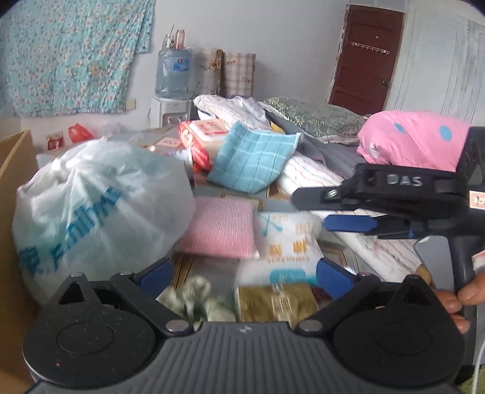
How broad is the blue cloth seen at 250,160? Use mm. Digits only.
117
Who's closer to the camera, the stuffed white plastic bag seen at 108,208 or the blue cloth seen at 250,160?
stuffed white plastic bag
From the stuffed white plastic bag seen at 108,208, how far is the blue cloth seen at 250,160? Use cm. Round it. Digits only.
27
